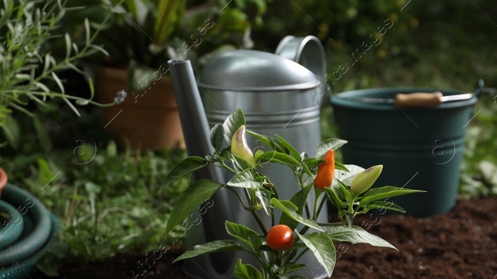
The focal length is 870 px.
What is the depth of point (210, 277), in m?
1.268
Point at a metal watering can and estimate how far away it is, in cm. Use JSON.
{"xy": [267, 115], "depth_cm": 119.8}
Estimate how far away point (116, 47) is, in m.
1.767
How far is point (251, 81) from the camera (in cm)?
118.8
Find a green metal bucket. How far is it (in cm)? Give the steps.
Position in the image: (407, 144)
Endpoints: (333, 95), (459, 178)
Apparent size = sqrt((459 - 333)**2 + (178 - 95)**2) = 151 px
Physical size ~ 25.7 cm
Distance from the camera = focal length * physical size / apparent size = 870 * 25.7 / 151 = 148.1 cm
